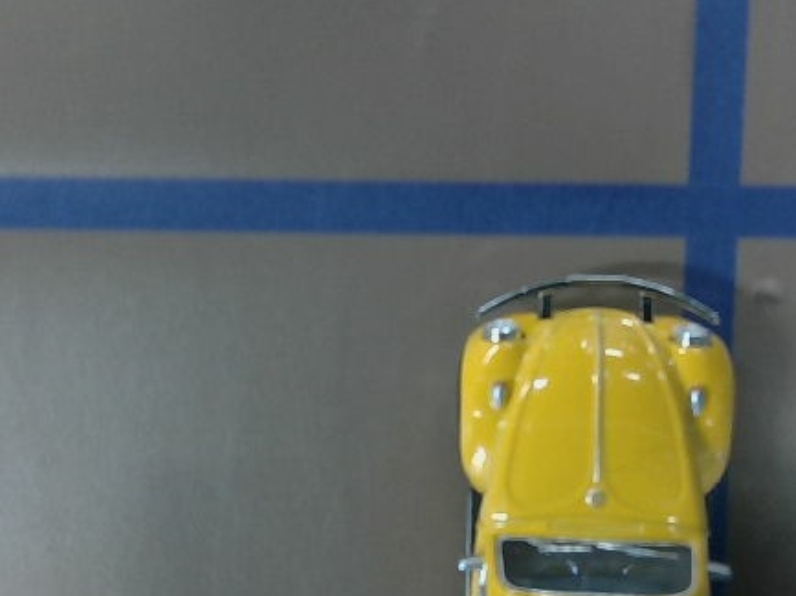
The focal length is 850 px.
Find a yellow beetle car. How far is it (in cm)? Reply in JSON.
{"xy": [597, 408], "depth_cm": 13.7}
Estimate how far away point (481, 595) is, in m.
0.134
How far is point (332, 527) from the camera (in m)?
0.170
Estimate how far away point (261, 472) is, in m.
0.169
